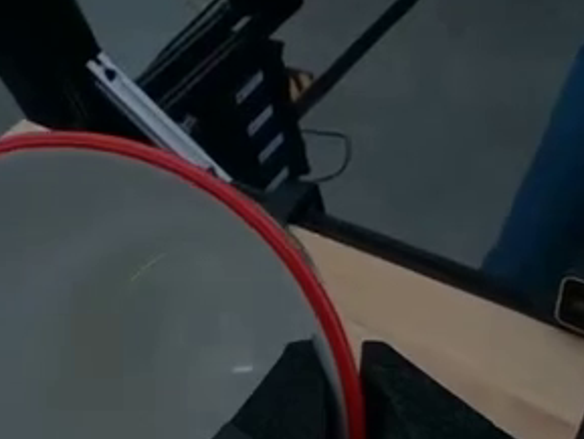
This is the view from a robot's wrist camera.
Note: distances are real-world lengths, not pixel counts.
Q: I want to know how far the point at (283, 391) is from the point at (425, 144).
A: About 169.4 cm, straight-line.
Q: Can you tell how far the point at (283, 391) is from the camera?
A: 8.3 cm.
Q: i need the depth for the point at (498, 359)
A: The camera is 40.4 cm from the point at (498, 359).
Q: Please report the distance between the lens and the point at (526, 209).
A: Roughly 87.9 cm.
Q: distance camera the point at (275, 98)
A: Approximately 77.4 cm.
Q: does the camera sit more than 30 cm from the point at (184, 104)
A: Yep.
